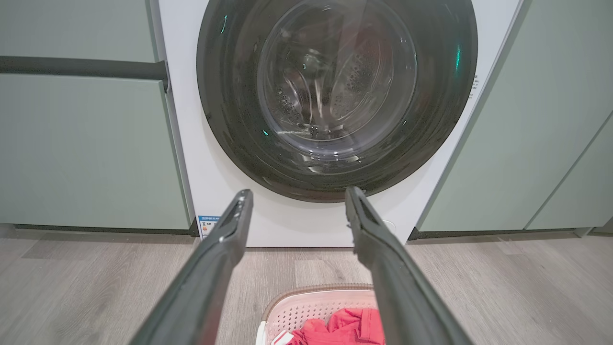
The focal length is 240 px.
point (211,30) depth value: 34.4 centimetres
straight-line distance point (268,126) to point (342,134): 16.0 centimetres
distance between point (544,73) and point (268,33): 58.5 centimetres
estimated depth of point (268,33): 37.9 centimetres
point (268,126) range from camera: 47.0 centimetres
